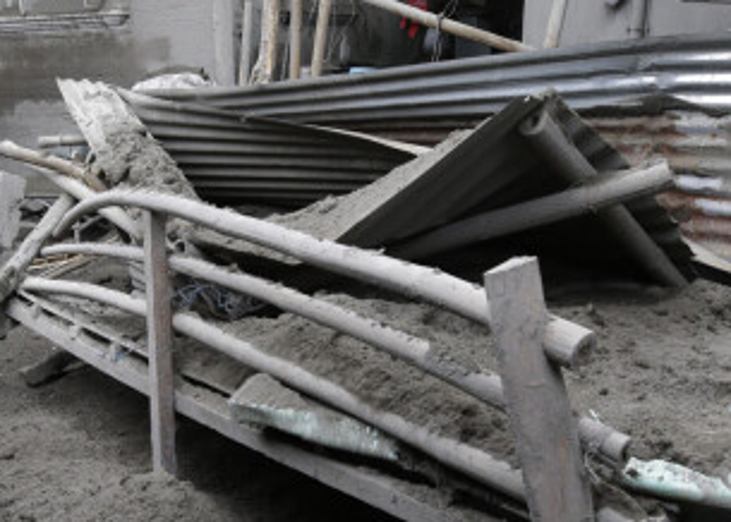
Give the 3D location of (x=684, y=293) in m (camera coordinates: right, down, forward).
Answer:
(1.11, 0.12, 2.98)

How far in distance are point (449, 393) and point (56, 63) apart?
7848 millimetres

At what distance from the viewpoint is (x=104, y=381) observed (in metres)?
3.87

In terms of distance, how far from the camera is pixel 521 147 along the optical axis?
91.7 inches

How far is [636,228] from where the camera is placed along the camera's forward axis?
2718 millimetres

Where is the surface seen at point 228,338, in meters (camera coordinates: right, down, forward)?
(-0.44, 0.25, 2.45)

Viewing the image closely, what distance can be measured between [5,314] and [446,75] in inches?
92.8

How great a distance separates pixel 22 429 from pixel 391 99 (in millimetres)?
2234

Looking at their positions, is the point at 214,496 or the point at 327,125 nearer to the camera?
the point at 214,496

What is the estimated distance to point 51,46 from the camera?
8.51 meters

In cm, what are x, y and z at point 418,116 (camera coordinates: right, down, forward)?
(21, -64, 363)

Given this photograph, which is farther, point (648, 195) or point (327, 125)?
point (327, 125)

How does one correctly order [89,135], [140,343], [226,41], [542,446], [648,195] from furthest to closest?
[226,41]
[89,135]
[140,343]
[648,195]
[542,446]

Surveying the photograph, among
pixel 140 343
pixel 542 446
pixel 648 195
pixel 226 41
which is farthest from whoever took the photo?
pixel 226 41

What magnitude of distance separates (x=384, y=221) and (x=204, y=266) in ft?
2.03

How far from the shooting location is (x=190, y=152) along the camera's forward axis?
3897 mm

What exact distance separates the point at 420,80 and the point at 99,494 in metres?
2.23

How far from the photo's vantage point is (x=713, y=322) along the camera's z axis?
2.78m

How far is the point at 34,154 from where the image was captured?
4.01 meters

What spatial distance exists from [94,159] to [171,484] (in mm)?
1832

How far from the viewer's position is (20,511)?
260cm

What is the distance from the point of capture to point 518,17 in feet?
36.5
